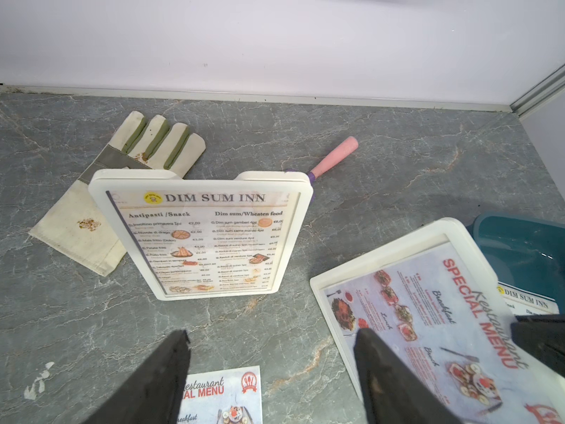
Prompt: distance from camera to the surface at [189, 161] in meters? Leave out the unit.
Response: 0.40

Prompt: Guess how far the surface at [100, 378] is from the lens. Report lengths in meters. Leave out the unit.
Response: 0.28

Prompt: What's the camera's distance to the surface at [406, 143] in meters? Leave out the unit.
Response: 0.53

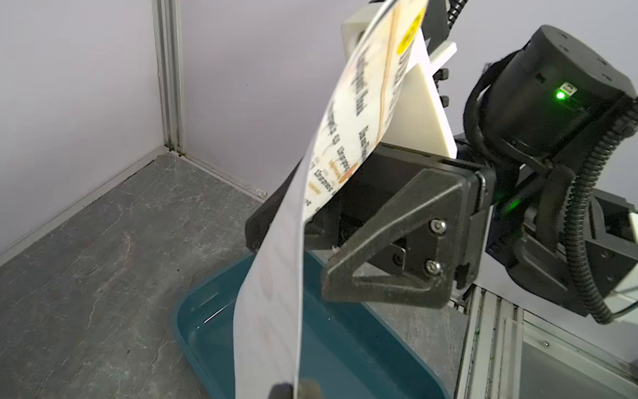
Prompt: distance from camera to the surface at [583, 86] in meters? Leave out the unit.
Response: 0.19

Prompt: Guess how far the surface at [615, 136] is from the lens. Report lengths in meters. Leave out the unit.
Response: 0.19

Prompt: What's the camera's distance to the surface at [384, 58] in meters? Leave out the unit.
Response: 0.12

